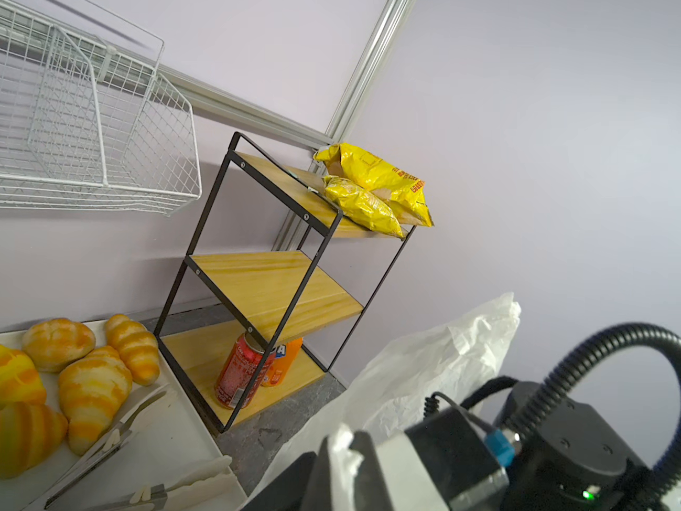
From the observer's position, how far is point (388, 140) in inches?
31.20

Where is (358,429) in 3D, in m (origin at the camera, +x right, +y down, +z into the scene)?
(0.007, 0.064, 0.140)

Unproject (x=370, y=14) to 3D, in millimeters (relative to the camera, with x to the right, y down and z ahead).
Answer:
(62, -465, 728)

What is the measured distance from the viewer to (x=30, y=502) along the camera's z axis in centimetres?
36.0

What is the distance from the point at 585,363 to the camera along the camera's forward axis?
4.61 inches

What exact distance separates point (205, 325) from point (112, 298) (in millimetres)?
172

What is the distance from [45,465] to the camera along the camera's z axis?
390 mm

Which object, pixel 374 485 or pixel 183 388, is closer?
pixel 374 485

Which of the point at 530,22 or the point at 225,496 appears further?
the point at 530,22

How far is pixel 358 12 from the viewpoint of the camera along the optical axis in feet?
2.29

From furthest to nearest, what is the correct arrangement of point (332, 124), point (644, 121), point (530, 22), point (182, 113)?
1. point (332, 124)
2. point (530, 22)
3. point (644, 121)
4. point (182, 113)

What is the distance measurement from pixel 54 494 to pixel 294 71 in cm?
65.0

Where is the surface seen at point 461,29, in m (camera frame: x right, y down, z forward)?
(0.241, -0.421, 0.704)

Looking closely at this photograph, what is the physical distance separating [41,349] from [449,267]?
2.244 feet

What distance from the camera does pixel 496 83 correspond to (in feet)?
2.24

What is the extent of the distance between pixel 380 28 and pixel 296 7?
0.25 metres

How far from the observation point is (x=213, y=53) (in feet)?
1.68

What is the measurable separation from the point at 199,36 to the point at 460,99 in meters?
0.49

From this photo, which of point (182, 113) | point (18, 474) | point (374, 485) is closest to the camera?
point (374, 485)

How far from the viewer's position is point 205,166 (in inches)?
24.31

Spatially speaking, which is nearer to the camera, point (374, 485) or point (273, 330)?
point (374, 485)

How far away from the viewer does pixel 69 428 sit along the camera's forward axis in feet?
1.37

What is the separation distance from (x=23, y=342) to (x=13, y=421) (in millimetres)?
133
